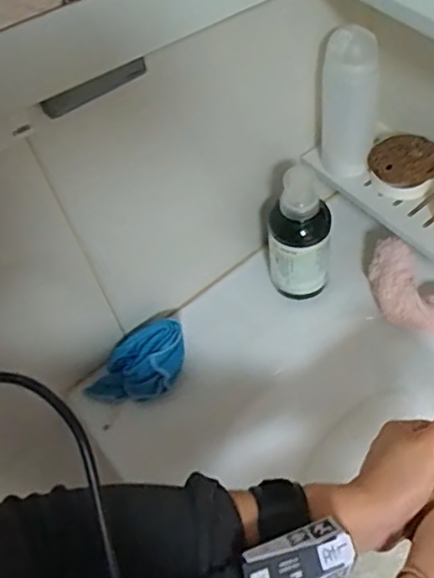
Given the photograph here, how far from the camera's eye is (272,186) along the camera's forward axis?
0.699 metres

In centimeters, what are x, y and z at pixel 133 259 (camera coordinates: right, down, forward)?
(-8.4, -3.4, 62.7)

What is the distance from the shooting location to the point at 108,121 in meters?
0.476

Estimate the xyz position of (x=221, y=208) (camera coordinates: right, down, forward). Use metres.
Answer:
(0.006, -0.093, 0.662)

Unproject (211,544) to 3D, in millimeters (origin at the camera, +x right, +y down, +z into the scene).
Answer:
(-1, 155, 397)

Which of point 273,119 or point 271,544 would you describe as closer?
point 271,544

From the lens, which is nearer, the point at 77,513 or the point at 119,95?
the point at 77,513

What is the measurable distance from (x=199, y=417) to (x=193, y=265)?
0.554 feet

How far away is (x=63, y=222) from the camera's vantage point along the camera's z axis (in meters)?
0.532

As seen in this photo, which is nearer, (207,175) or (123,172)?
(123,172)

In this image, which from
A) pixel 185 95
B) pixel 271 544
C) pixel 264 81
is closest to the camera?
pixel 271 544

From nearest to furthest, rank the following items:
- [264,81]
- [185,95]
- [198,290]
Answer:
[185,95], [264,81], [198,290]

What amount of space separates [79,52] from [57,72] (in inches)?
0.75

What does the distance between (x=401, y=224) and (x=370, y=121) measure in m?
0.118

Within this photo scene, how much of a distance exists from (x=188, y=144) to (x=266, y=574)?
1.196 feet

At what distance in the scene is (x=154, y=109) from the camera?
50.2 cm

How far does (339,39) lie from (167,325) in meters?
0.354

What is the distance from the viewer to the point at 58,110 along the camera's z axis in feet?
1.391

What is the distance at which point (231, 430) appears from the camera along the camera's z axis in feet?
2.246

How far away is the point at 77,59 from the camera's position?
38.1cm

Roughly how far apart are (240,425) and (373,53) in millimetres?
425

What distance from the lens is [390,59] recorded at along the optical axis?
65.6 centimetres

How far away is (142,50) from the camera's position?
1.313 feet
